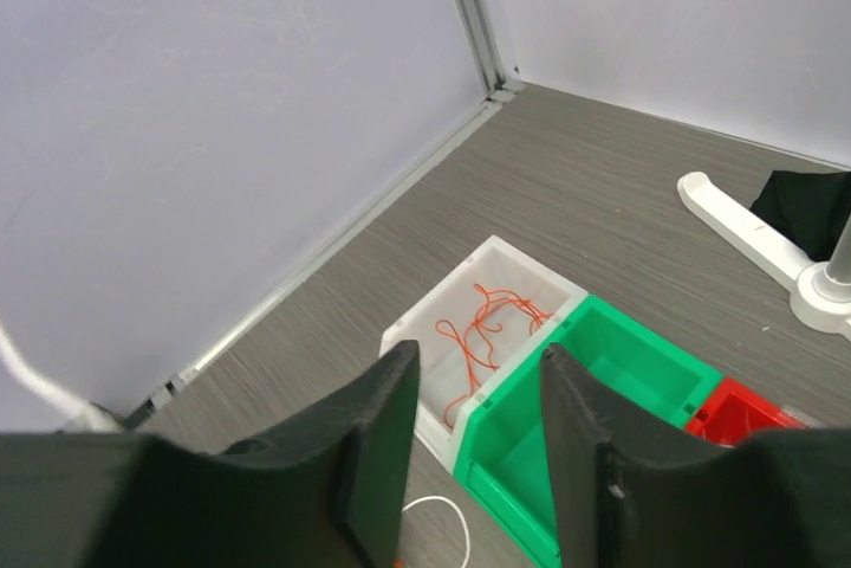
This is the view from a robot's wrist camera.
> Q: how far are the fingertips from the green plastic bin at (630, 357) in inches? Answer in JSON.
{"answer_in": 11.9}
> What's the straight-line gap from fingertip to the red plastic bin at (734, 413) in inches? Answer in JSON.
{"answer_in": 10.8}
> Fingertips: closer than 7 inches to the white plastic bin at (498, 266)? Answer in JSON.
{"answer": false}
